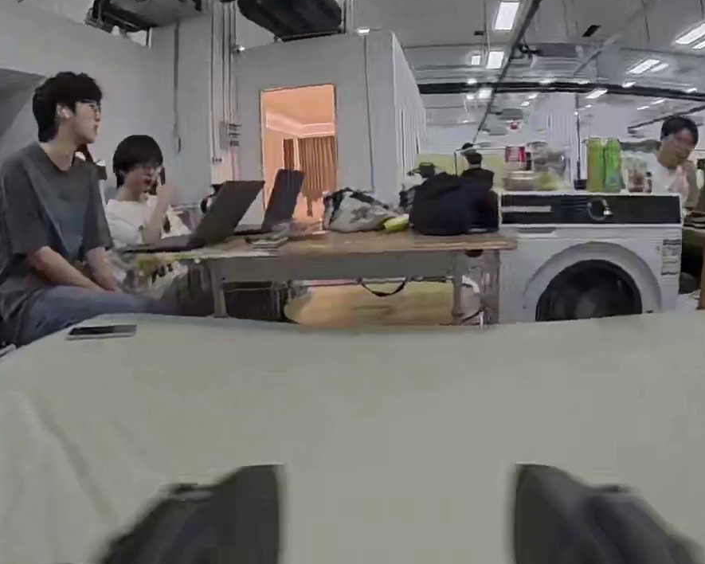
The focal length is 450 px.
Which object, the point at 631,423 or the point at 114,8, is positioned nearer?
the point at 631,423

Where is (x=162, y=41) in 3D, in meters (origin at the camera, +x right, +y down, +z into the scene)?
(-2.695, -3.297, 5.422)

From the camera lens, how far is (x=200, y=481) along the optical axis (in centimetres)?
44.0

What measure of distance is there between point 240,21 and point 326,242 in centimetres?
635.7

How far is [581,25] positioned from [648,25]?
1.348m

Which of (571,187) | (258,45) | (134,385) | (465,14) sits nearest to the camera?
(134,385)

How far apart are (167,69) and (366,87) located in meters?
2.782

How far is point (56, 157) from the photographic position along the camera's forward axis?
1269mm

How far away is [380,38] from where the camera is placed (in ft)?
18.825

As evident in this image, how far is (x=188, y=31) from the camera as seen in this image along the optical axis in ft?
17.764

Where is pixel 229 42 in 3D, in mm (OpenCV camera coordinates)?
(-1823, -3425, 5833)

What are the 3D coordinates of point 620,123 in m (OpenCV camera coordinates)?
(4.958, -2.959, 7.147)

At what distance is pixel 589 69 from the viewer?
23.646ft

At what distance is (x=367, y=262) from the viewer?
1241 mm

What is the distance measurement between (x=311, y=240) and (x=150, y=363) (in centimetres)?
57.0

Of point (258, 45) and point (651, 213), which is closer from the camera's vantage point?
point (651, 213)

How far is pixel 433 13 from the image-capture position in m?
7.465

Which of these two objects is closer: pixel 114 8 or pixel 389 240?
pixel 389 240

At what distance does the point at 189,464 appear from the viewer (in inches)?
18.59

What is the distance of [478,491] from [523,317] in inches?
37.71

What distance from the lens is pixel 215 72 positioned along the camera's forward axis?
5651 mm

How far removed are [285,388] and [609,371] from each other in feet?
1.692

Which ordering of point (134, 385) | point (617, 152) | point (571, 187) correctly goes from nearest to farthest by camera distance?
point (134, 385), point (617, 152), point (571, 187)
